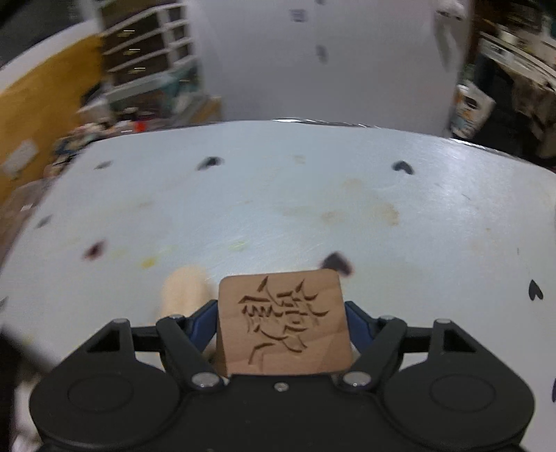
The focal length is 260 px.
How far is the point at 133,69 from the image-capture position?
29.09 inches

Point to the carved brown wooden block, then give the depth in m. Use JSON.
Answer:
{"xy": [282, 323], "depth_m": 0.109}

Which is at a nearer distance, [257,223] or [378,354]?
[378,354]

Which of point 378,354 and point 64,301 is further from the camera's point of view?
point 64,301

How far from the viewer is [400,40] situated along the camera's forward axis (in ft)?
2.235

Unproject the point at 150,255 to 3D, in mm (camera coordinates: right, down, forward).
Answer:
(-135, 14, 242)

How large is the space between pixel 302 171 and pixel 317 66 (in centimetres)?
84.9

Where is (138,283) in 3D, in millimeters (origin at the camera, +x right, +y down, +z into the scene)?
(-140, 40, 223)

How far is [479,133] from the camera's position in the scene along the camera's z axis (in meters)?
0.708

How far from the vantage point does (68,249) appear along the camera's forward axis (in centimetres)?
26.5

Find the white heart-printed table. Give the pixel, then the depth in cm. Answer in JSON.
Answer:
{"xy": [313, 195], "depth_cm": 26.6}

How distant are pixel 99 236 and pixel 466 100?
3.793ft

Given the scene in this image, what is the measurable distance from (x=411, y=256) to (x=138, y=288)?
0.842ft

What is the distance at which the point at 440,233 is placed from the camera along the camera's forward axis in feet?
0.726

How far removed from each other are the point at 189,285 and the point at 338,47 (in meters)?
1.019

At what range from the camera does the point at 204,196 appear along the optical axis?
0.935 ft

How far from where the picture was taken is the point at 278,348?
10.3cm

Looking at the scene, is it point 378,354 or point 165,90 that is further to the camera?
point 165,90

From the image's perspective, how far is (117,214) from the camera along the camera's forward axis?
0.289 meters
